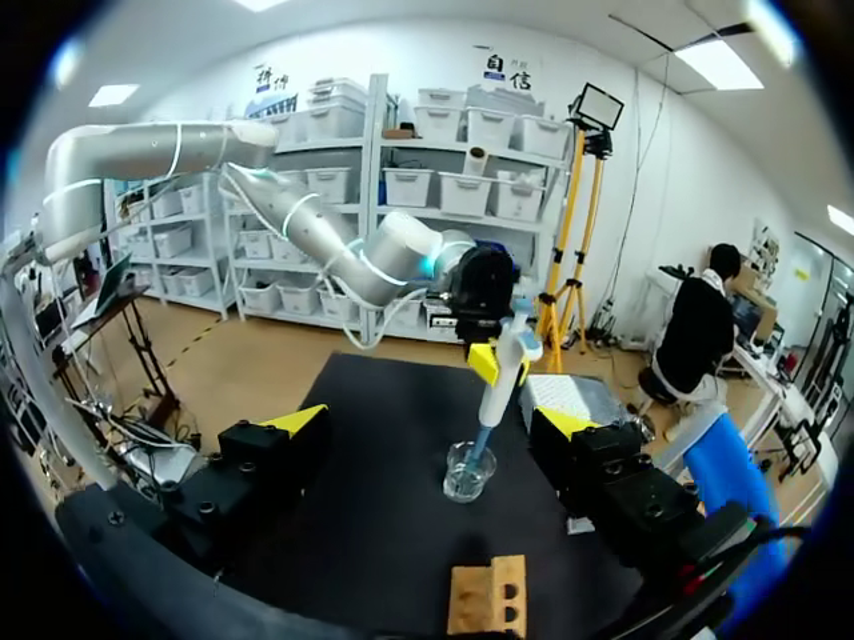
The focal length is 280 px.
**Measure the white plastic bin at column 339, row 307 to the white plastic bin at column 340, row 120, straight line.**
approximately 1273mm

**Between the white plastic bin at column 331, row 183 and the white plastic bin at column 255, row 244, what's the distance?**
approximately 809mm

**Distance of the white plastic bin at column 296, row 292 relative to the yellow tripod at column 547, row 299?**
approximately 1716mm

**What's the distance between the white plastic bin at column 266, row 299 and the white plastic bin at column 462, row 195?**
approximately 1586mm

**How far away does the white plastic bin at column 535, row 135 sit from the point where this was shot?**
approximately 1304mm

